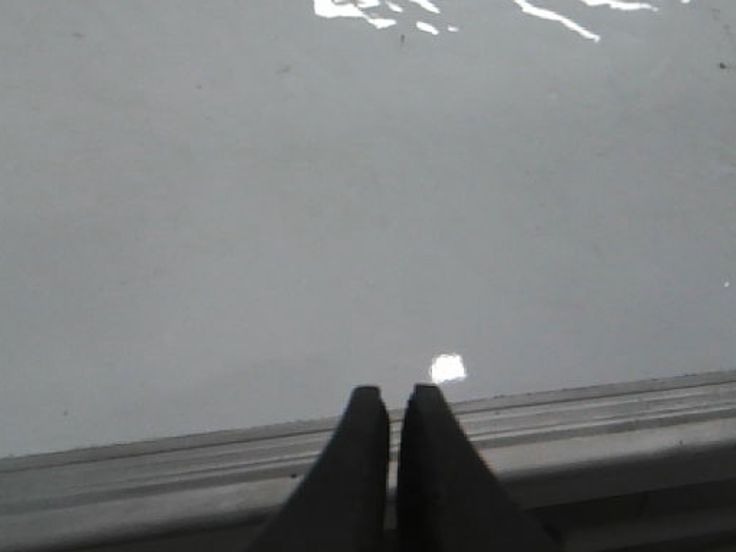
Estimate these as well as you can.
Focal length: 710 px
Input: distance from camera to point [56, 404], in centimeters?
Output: 15.0 cm
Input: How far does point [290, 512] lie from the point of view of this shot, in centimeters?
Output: 7.8 cm
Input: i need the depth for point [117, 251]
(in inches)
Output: 6.2 in
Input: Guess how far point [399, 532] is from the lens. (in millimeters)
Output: 109 mm
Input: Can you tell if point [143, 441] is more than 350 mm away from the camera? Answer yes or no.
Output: no
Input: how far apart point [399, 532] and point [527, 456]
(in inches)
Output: 2.3 in
